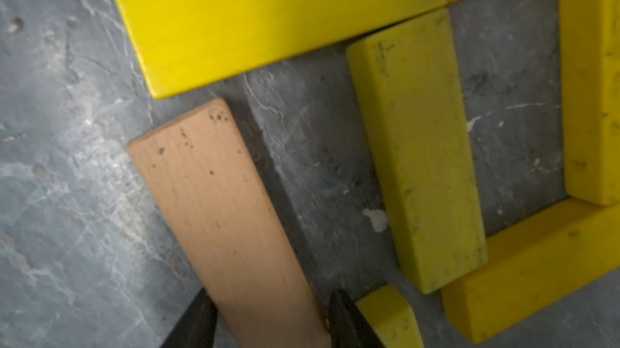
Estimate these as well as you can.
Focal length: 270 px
- Looking at this picture, how long is the yellow block @ <402, 61> in inches?
- It comes to about 3 in.
- Estimate the camera's range to the yellow block @ <402, 61>. Report lengths in inches.
- Close to 3 in.
